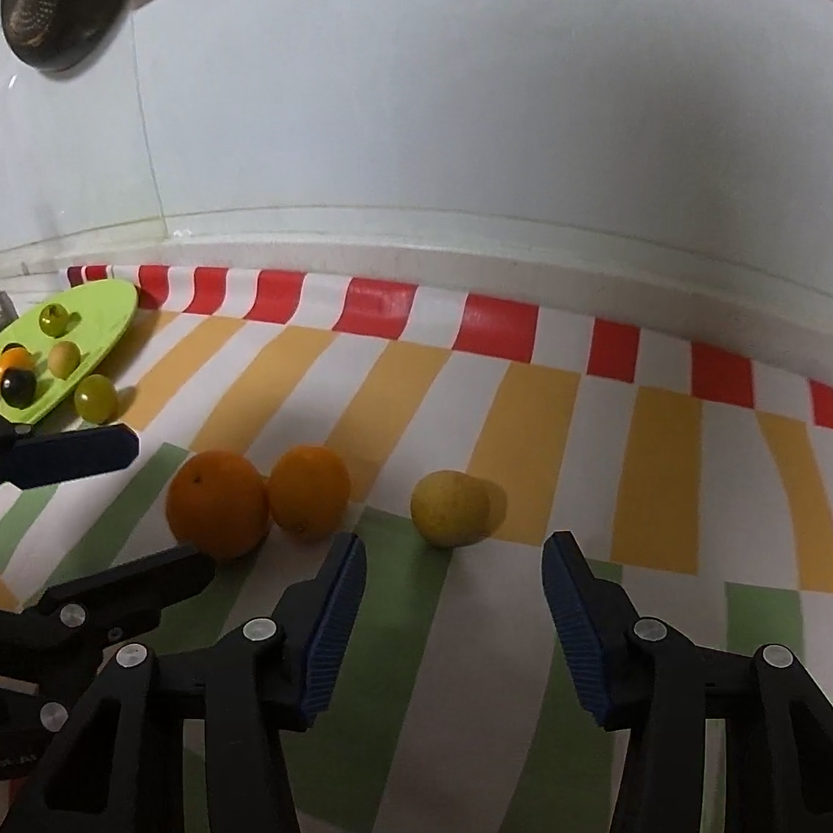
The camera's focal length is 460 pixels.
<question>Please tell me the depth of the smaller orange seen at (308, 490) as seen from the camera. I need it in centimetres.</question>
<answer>approx. 15.3 centimetres</answer>
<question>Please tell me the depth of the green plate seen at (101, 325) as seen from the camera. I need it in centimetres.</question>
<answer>approx. 27.0 centimetres</answer>
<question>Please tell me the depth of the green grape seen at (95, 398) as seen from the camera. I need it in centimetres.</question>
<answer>approx. 19.6 centimetres</answer>
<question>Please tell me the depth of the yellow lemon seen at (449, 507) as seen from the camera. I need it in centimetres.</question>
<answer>approx. 15.3 centimetres</answer>
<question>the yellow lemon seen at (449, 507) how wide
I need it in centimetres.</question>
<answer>approx. 2.8 centimetres</answer>
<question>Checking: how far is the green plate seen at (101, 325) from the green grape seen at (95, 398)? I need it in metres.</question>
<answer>approx. 0.121 metres</answer>
